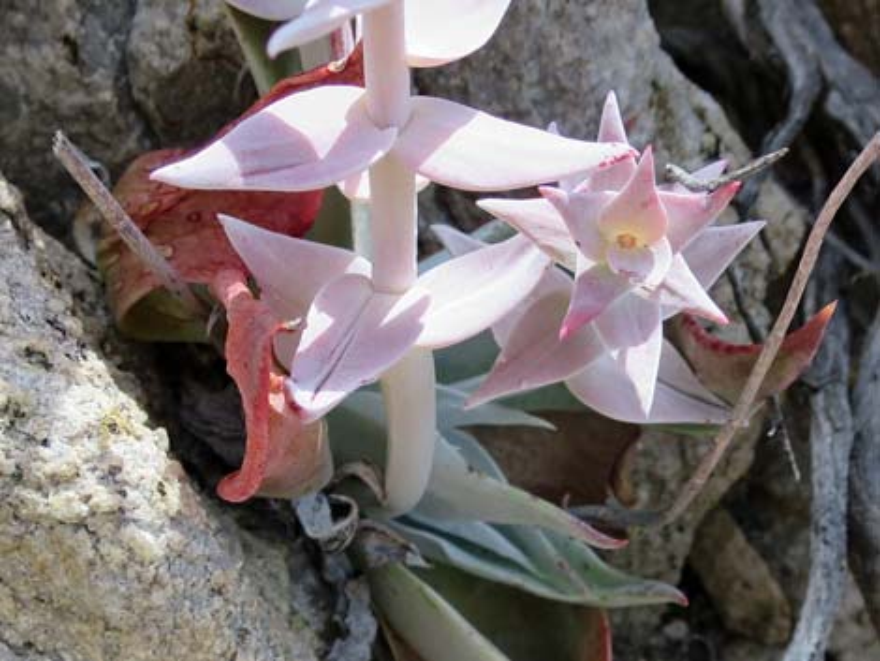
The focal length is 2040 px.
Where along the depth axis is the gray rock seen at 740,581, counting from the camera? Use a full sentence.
Seen from the camera, the gray rock seen at 740,581 lies at a depth of 500mm.
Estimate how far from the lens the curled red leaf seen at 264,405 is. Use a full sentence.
Looking through the camera, the curled red leaf seen at 264,405 is about 341mm away.
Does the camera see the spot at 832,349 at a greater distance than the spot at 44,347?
Yes.
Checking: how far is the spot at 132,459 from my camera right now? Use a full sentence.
The spot at 132,459 sits 352mm from the camera.
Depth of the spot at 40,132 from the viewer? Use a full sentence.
The distance between the lens and the spot at 40,132 is 446mm.
